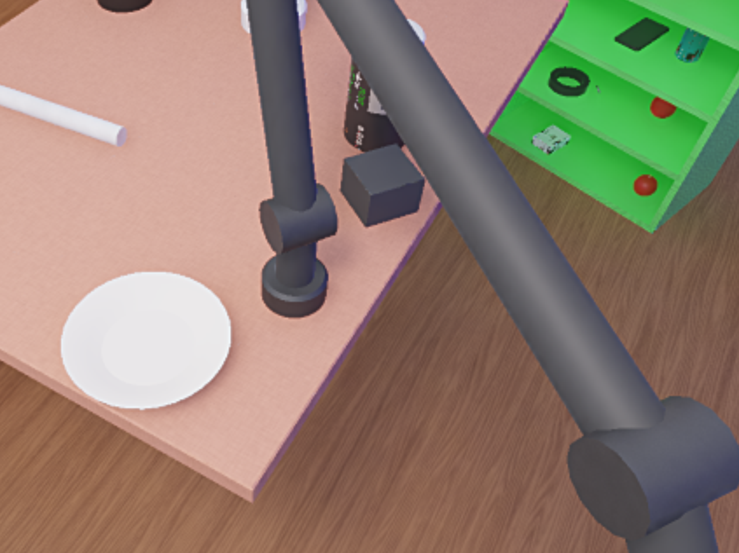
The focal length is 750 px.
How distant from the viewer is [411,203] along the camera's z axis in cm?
87.2

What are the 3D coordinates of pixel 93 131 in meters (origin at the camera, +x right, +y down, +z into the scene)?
(-0.341, -0.180, 0.900)

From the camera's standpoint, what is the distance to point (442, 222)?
2.157 metres

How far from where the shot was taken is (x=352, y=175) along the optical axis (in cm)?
85.6

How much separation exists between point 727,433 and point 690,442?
20 millimetres

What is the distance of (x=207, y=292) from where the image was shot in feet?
2.467

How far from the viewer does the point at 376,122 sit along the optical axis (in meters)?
0.908

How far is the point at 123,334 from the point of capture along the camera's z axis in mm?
727

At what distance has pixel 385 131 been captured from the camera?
0.918 meters

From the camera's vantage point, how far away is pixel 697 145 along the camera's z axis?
6.540 feet

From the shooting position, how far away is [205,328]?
73.6cm

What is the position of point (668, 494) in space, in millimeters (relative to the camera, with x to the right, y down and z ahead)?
(133, 99, 361)

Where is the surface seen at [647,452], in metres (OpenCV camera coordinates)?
(0.125, 0.081, 0.366)
